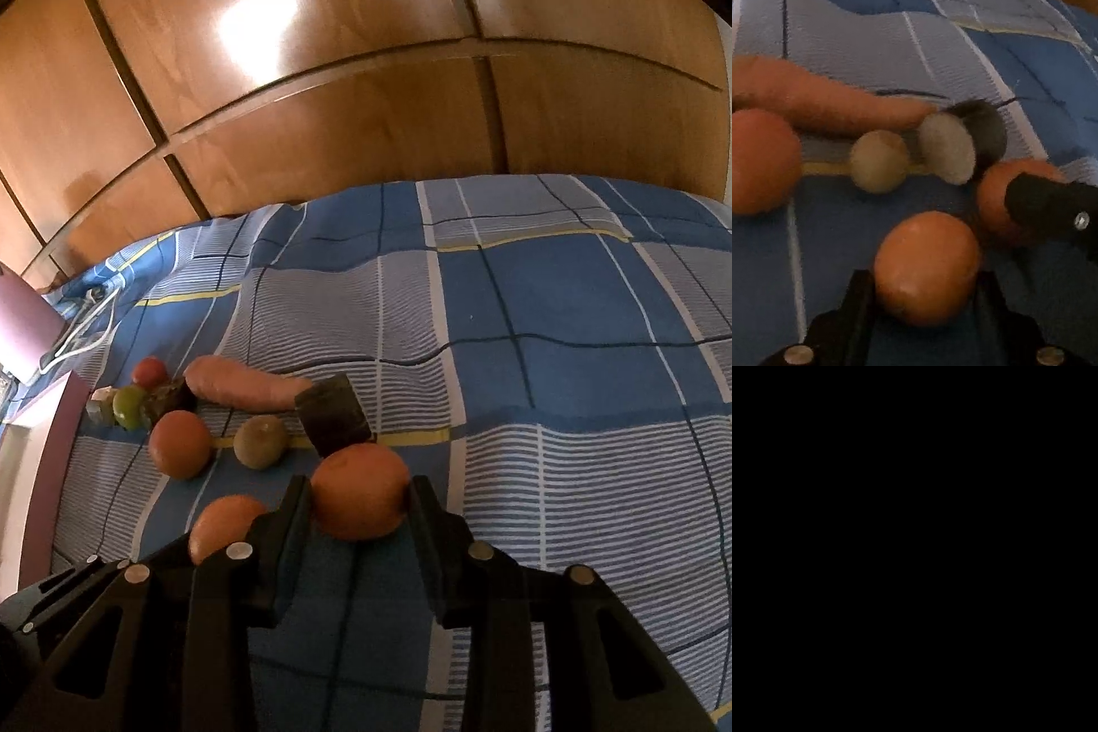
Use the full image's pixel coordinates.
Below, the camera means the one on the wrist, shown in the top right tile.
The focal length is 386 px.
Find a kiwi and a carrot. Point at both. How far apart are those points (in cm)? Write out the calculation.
Kiwi: at (879, 161), depth ≈ 15.1 cm
Carrot: at (813, 98), depth ≈ 16.5 cm
Difference across the image ≈ 4.3 cm
Depth difference = 16.5 - 15.1 = 1.4 cm
Distance = sqrt(difference across the image^2 + depth difference^2) = sqrt(4.3^2 + 1.4^2) = 4.5 cm
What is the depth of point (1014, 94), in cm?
23.1
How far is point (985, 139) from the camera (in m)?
0.164
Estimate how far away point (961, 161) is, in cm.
16.4
